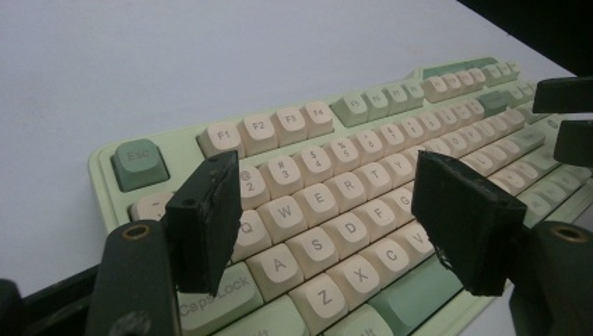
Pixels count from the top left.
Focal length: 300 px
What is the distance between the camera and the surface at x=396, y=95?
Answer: The camera is separated from the surface at x=396, y=95 by 20.2 cm.
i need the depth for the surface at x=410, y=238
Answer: Seen from the camera, the surface at x=410, y=238 lies at a depth of 14.0 cm.
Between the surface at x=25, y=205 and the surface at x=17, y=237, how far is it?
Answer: The distance separating the surface at x=17, y=237 and the surface at x=25, y=205 is roughly 1.7 cm.
